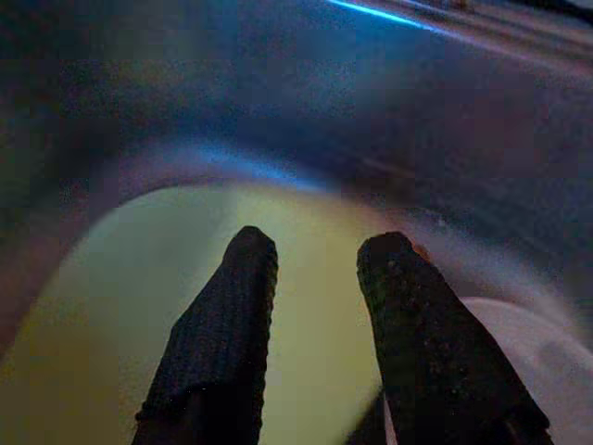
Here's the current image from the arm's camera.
Q1. If I'm looking through this camera, how far away is the point at [491, 79]?
A1. I'd estimate 24.5 centimetres.

Q2. Depth of the point at [173, 172] minus depth of the point at [194, 318]?
A2. Looks like 25.2 centimetres.

Q3. What is the Euclidean distance between the point at [194, 318] and the point at [173, 172]?
A3. It's about 27.3 centimetres.

Q4. What distance is the point at [145, 161] from the camera at?
A4. The point at [145, 161] sits about 30.8 centimetres away.

Q5. Give the depth of the point at [556, 102] relative to the camera.
A5. I'd say 23.9 centimetres.

Q6. How far is the point at [234, 113] from where the picture was taken?
A6. It's roughly 30.6 centimetres from the lens.

Q7. Estimate how far from the lens the point at [243, 260] is.
A7. 8.1 centimetres from the camera.

